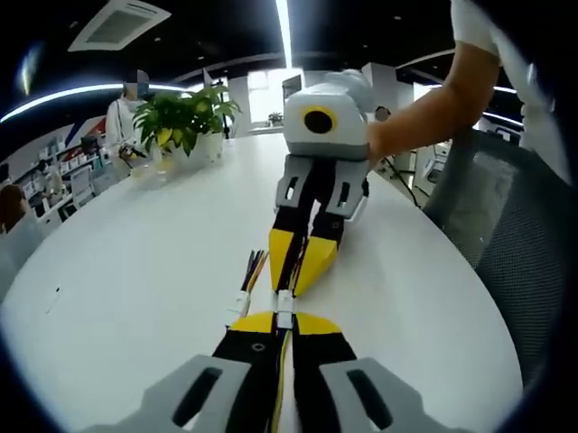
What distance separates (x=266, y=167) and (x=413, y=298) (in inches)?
18.39

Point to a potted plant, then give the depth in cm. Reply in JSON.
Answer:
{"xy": [185, 113], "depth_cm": 44.7}

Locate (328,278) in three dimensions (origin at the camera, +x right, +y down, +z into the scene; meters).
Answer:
(0.037, 0.048, 0.163)

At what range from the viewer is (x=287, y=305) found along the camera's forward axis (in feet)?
0.412

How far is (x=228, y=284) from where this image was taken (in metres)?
0.162

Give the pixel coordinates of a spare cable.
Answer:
(242, 301)

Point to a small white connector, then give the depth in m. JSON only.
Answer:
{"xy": [284, 307], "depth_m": 0.124}

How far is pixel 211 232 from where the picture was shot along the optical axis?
0.240m

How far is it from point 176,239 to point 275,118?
4.048 m

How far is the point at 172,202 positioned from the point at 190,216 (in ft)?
0.365

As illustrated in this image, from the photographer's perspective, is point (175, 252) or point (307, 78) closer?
point (175, 252)

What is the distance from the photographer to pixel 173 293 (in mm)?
150

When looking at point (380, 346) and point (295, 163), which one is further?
point (295, 163)

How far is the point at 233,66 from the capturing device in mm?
3808

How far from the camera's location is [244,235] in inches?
9.02

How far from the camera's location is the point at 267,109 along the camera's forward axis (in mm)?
4502

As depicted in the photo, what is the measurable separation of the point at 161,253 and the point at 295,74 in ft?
18.641

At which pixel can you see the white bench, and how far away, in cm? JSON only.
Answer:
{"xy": [135, 298], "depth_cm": 13.9}

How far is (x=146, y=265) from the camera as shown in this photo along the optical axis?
184 millimetres

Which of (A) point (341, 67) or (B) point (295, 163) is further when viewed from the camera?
(A) point (341, 67)

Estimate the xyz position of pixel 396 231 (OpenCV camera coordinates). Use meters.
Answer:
(0.140, 0.009, 0.214)
